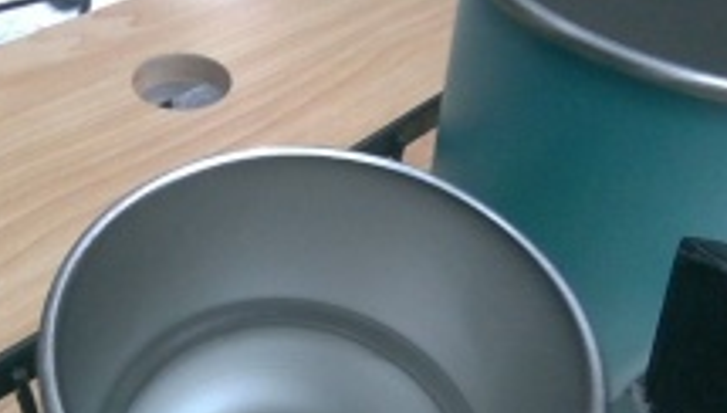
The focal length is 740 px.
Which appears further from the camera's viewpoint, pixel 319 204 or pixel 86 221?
pixel 86 221

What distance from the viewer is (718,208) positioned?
130mm

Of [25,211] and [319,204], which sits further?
[25,211]

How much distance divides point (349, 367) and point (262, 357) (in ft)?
0.061

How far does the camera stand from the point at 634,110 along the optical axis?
0.119 meters

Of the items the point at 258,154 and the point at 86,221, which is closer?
the point at 258,154

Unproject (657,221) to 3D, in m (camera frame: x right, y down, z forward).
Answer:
(0.048, 0.003, 0.133)

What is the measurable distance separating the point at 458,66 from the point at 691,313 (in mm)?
73

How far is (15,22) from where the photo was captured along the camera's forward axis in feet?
4.619

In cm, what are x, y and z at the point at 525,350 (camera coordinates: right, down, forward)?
(2.6, 2.4, 12.7)

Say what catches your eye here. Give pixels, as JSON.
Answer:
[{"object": "steel cup", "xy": [316, 394]}]

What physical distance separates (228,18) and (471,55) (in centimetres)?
29.9

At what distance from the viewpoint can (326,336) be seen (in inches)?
6.01

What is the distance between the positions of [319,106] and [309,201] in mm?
232

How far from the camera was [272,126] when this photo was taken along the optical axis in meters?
0.347

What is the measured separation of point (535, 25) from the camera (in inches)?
4.70

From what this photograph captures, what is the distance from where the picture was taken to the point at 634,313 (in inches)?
5.92

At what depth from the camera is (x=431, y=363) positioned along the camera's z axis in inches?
5.75
